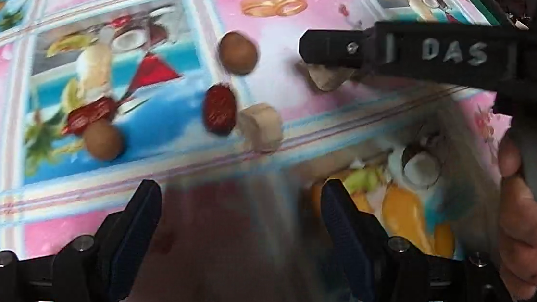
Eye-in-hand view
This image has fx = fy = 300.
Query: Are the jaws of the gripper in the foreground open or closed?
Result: Open
Query: will need to grip the dark red date at [219, 110], how wide is it
Result: roughly 1.8 centimetres
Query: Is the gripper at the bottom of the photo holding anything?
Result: No, nothing
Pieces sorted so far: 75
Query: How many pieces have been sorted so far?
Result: 75 pieces
Query: What does the dark red date at [219, 110] measure lengthwise?
Result: roughly 2.7 centimetres
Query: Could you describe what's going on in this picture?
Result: A black gripper is poised over a table covered with a colourful cloth printed with fruit and tropical scenes. A few small items lie on it, including round brown balls, a wrinkled dark red date and pale chunks. On the right, a hand is next to another black device marked with the letters DAS.
